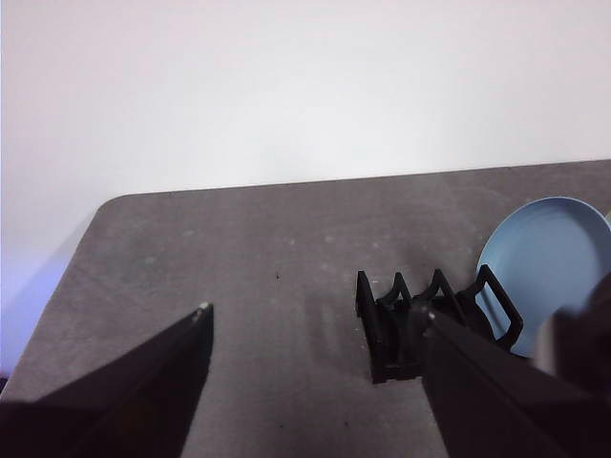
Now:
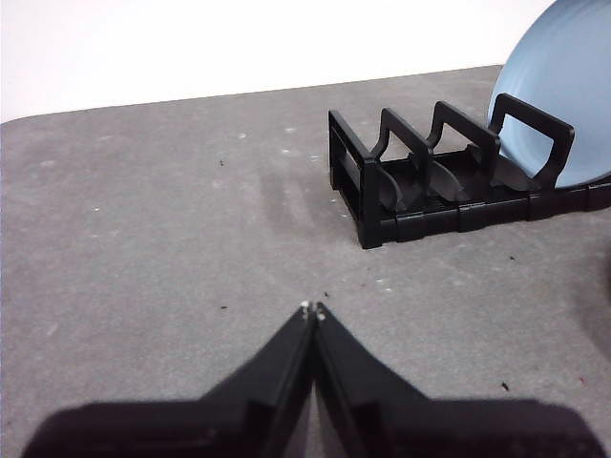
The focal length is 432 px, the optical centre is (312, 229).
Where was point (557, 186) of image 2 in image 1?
[510, 351]
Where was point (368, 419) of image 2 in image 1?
on the gripper
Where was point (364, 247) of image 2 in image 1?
[374, 382]
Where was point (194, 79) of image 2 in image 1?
[254, 171]
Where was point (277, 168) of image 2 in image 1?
[318, 286]
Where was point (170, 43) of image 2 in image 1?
[238, 146]
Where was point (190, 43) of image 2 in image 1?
[254, 146]
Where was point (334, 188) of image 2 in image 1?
[358, 315]
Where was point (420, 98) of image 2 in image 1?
[435, 209]
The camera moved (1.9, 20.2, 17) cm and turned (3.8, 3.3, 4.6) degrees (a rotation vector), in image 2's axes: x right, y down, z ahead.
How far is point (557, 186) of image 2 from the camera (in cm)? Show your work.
Match in image 1: (510, 351)
Lens distortion: small
Without the rotation = (510, 351) rotated by (-3.8, -3.3, -4.6) degrees = (494, 364)
Parallax in y = 364 - 186 = 178 px
Pixels from centre = 364 - 229 = 135 px
Depth = (focal length × move down - pixels from centre × move ahead) / parallax = (432 × 20.2 - 135 × 17) / 178 = (8726.4 - 2295) / 178 = 6431.4 / 178 = 36.1 cm
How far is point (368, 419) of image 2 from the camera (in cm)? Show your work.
Match in image 1: it moves with the camera, so can't triangulate
Depth ≈ 6.0 cm
